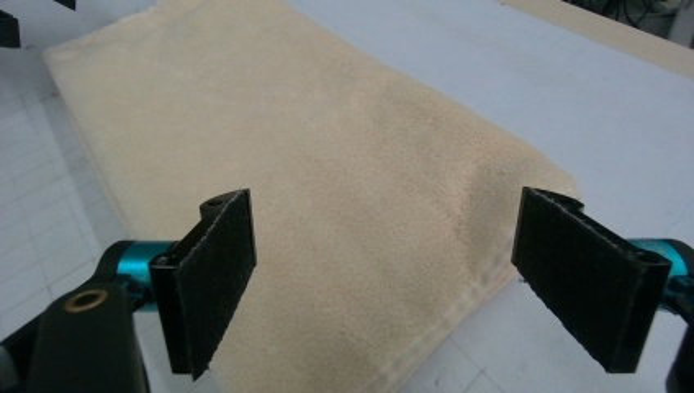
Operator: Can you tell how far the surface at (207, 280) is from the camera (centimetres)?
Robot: Roughly 7.4 cm.
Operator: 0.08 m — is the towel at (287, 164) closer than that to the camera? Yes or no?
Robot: No.
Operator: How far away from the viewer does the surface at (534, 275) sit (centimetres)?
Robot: Roughly 9.2 cm.
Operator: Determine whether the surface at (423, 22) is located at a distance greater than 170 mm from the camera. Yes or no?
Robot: Yes.
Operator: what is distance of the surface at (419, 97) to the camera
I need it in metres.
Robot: Roughly 0.208 m.
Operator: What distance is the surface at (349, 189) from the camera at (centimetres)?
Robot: Roughly 18.6 cm.
